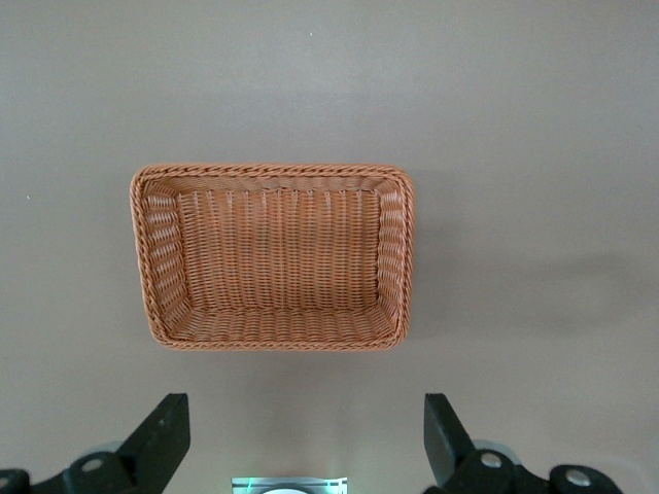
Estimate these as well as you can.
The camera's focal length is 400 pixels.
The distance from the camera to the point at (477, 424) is 63.9 centimeters.
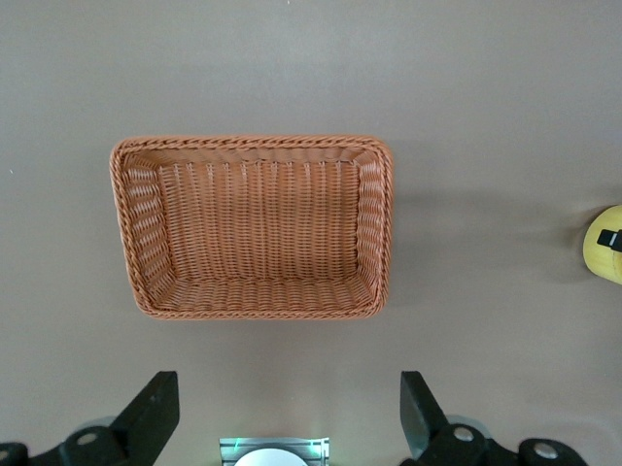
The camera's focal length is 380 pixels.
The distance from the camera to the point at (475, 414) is 64.3 centimeters.
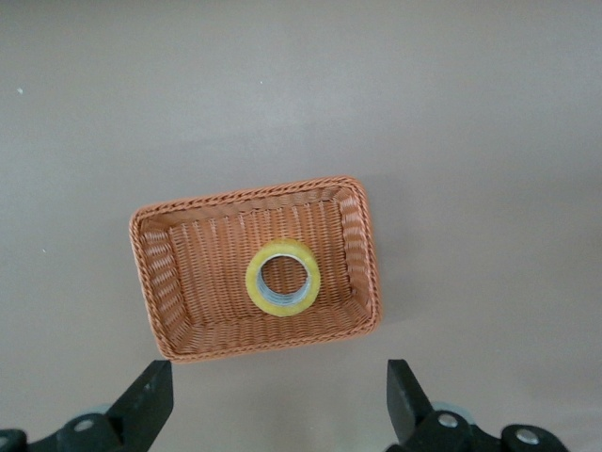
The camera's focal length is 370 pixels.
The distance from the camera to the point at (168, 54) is 54.1 centimeters.
